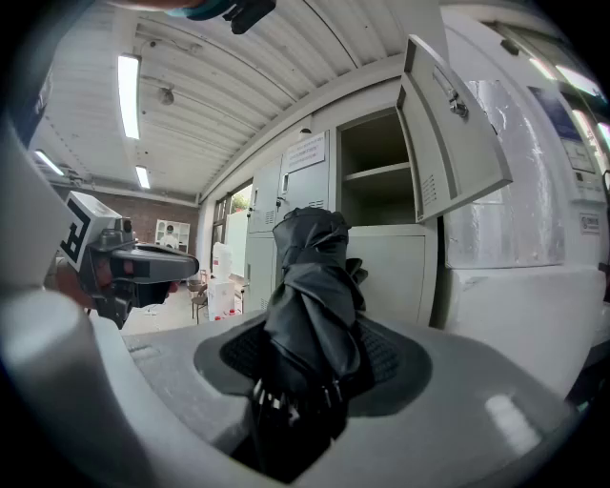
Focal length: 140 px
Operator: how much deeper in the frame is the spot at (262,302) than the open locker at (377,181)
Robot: 22.8 cm
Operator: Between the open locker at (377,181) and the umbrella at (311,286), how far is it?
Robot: 54.9 cm
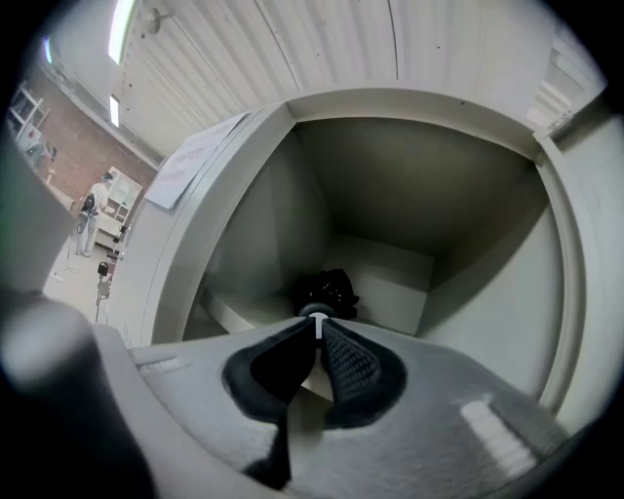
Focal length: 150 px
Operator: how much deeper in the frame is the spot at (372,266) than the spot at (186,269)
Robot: 32.7 cm
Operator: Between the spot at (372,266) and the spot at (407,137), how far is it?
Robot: 36.3 cm
